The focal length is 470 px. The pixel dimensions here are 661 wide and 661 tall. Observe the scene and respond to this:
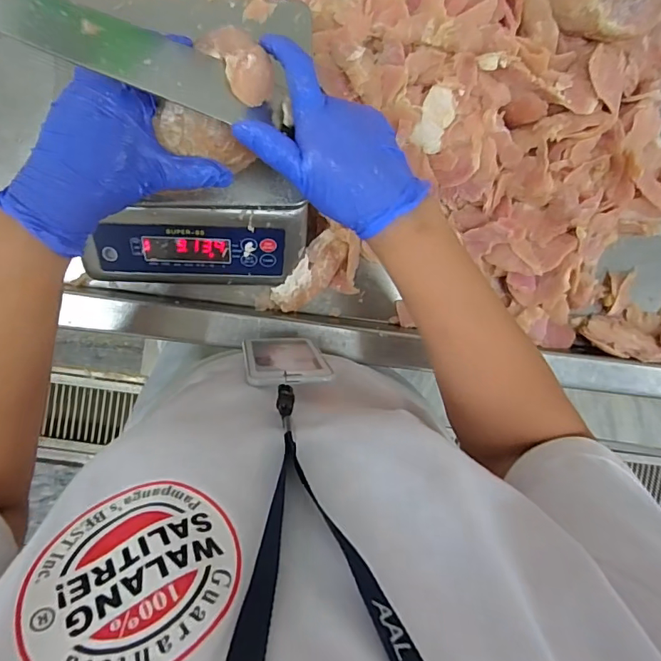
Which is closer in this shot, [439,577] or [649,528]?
[439,577]

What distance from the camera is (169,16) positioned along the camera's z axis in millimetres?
368

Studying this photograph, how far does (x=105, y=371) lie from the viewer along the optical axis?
134.1 centimetres

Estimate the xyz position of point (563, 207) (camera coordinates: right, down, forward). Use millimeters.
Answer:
(245, -135, 498)

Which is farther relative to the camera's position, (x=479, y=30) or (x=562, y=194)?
(x=562, y=194)

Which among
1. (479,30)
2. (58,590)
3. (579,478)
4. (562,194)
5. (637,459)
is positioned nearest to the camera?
(58,590)

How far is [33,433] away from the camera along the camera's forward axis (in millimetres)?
326

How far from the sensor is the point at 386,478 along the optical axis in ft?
0.847

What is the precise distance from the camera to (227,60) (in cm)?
28.8

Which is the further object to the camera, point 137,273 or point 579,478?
point 137,273

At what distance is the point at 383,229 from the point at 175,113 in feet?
0.531

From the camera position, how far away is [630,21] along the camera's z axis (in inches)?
16.35

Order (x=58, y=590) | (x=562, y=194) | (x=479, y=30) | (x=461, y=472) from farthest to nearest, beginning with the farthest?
(x=562, y=194), (x=479, y=30), (x=461, y=472), (x=58, y=590)

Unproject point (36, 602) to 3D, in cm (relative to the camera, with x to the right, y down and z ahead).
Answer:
(-11.3, 10.0, 19.3)

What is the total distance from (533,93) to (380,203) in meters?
0.275

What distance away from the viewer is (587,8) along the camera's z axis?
403 millimetres

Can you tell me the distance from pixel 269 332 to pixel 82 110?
274 mm

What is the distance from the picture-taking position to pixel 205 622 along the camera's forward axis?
0.188m

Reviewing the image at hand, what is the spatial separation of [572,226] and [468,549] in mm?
397

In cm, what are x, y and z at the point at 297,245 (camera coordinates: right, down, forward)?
(-3.4, -9.0, 46.7)

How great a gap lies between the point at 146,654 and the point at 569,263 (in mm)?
513

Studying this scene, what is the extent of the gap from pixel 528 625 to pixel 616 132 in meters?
0.470

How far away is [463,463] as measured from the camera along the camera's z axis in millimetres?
291
